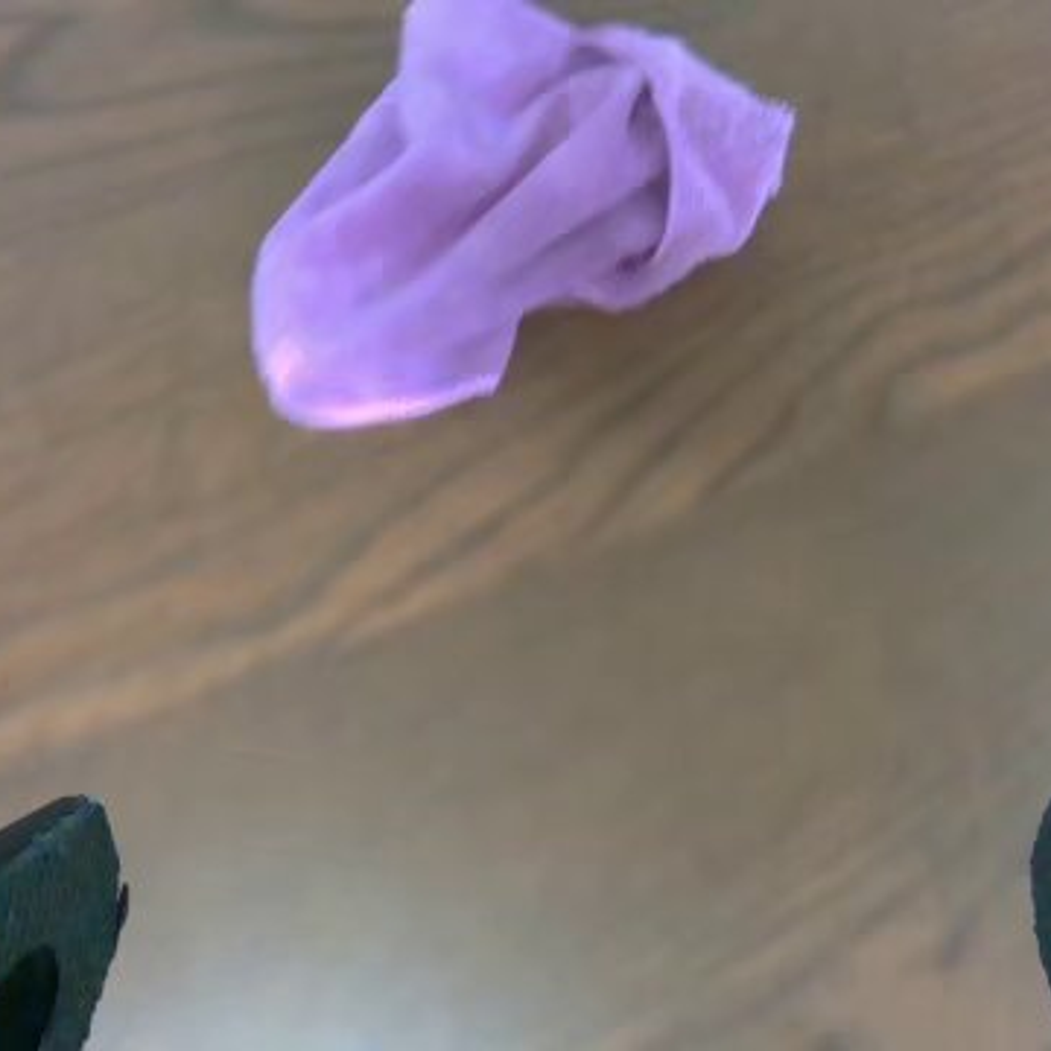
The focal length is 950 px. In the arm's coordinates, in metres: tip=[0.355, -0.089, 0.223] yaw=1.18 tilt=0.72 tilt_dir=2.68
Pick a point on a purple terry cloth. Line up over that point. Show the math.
Purple terry cloth: pixel (553, 170)
Spot straight below the gripper: (520, 821)
Gap right in the image ≈ 0.006 m
Gap up in the image ≈ 0.214 m
Image right, in the arm's axes = (cos(yaw), sin(yaw)) = (cos(1.18), sin(1.18)) = (0.381, 0.925)
Image up, in the arm's axes = (-sin(yaw), cos(yaw)) = (-0.925, 0.381)
Move = gap right * image right + gap up * image up = 0.006 * (0.381, 0.925) + 0.214 * (-0.925, 0.381) = (-0.196, 0.087) m
New position = tip + move = (0.355, -0.089) + (-0.196, 0.087) = (0.159, -0.002) m
Length of the move = sqrt((-0.196)^2 + 0.087^2) = 0.214 m
Lined up before the move (within 0.02 m)? 0.214 >= 0.02, so no
